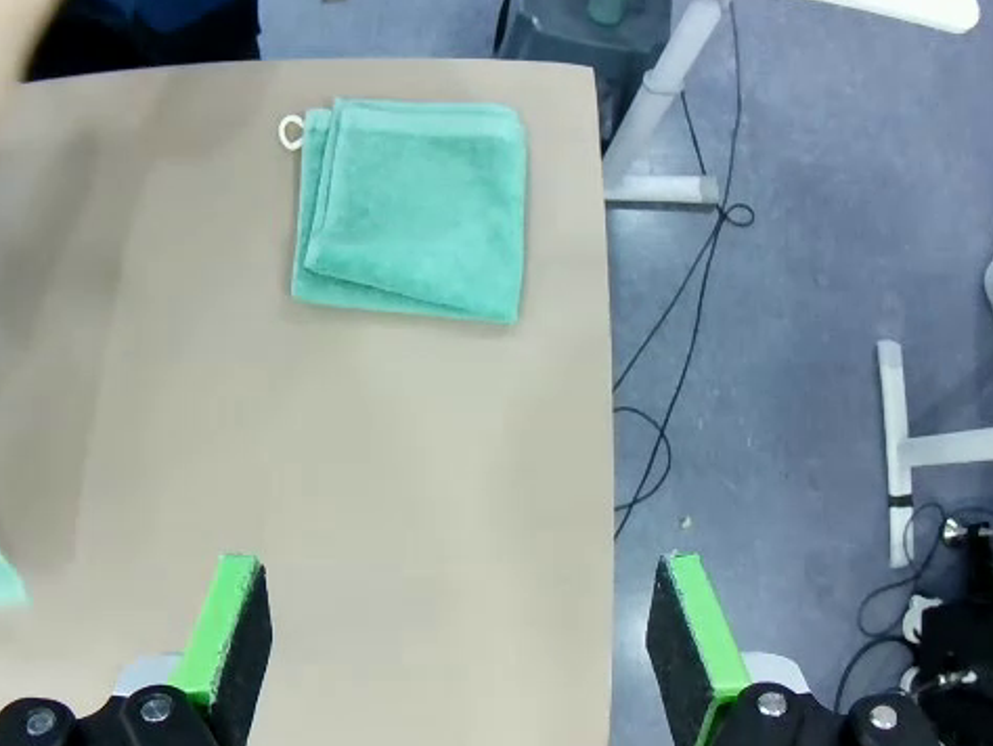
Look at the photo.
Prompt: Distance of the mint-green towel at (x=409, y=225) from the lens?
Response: approx. 58.2 cm

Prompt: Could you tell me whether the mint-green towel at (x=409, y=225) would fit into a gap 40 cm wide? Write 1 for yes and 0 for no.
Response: 1

